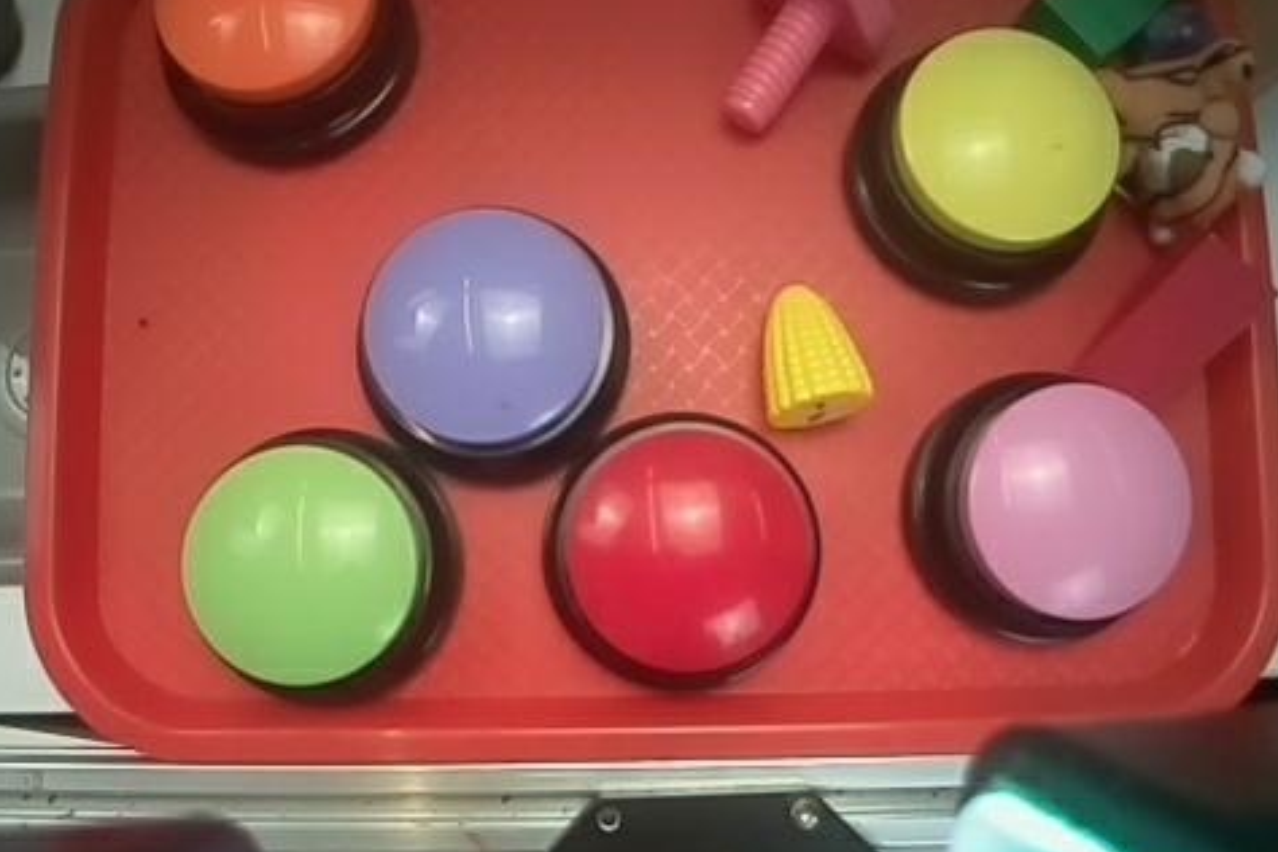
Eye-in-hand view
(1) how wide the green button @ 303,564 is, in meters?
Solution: Looks like 0.07 meters.
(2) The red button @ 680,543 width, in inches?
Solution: roughly 3 inches
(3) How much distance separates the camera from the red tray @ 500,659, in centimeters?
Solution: Looks like 29 centimeters.
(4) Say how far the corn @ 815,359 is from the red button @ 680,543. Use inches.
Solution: Roughly 3 inches in a straight line.
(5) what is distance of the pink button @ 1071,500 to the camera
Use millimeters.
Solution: That's 263 millimeters.
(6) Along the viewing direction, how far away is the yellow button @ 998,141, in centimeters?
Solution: 26 centimeters or so.
